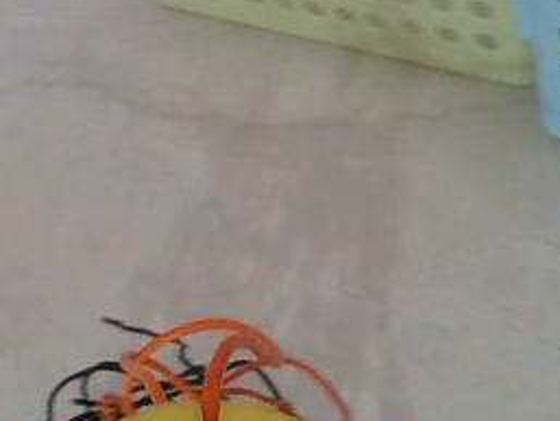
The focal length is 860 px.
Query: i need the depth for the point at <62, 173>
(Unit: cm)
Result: roughly 35.7 cm
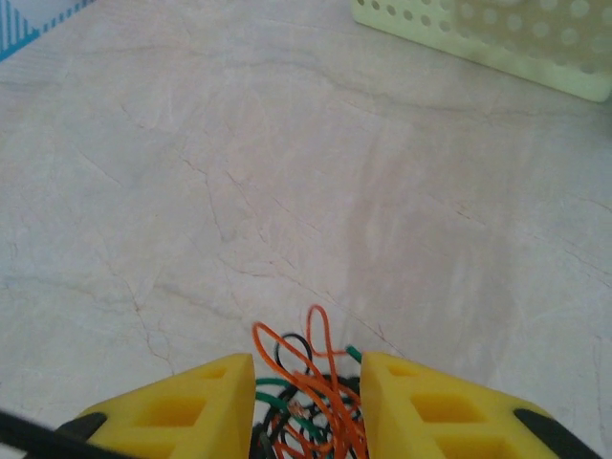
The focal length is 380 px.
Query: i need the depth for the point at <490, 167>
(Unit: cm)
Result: roughly 21.2 cm
